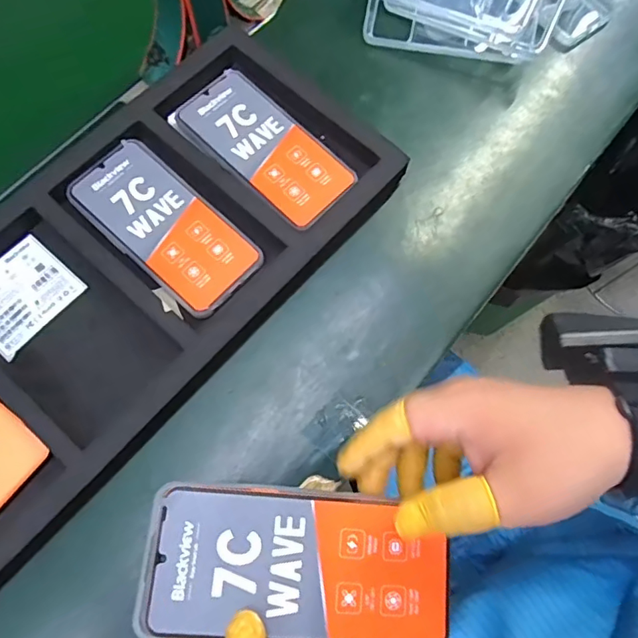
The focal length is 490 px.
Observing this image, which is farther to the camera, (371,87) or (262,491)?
(371,87)

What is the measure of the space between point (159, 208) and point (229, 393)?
16.9 cm

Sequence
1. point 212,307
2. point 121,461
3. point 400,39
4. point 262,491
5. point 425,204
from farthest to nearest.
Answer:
point 400,39 → point 425,204 → point 212,307 → point 121,461 → point 262,491

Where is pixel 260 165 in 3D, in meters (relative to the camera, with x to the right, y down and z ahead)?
(-0.052, -0.135, 0.438)

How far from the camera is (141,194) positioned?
425 millimetres

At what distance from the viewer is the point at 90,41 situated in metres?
0.80

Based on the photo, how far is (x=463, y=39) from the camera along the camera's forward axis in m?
0.51

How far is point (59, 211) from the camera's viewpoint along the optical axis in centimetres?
41.5

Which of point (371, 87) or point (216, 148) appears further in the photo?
point (371, 87)

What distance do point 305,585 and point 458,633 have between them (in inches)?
3.65

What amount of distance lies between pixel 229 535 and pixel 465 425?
141 millimetres

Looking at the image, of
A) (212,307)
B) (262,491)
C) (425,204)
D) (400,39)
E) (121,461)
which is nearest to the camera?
(262,491)

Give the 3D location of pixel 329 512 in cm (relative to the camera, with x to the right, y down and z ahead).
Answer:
(0.6, 10.9, 27.7)

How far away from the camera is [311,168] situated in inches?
17.31

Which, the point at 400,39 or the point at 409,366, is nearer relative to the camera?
the point at 409,366

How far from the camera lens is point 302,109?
0.46 m

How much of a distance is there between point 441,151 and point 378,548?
1.210ft

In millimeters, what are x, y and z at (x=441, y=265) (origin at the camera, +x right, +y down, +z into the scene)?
(110, -48, 442)

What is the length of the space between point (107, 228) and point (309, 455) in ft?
0.82

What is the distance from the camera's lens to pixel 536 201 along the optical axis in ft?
1.52

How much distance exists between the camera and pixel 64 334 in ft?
1.33

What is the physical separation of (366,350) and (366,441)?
0.430ft

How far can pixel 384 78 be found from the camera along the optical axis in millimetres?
508
